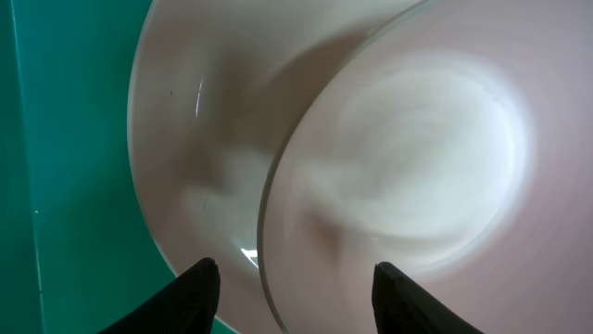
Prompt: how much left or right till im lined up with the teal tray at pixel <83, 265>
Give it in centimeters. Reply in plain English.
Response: Roughly 9.2 cm left for the teal tray at pixel <83, 265>.

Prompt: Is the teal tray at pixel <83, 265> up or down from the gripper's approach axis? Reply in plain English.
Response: For pointing at the teal tray at pixel <83, 265>, the required vertical shift in the gripper's frame is down.

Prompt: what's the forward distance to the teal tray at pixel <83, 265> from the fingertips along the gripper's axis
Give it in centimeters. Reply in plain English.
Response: Around 2.6 cm to go.

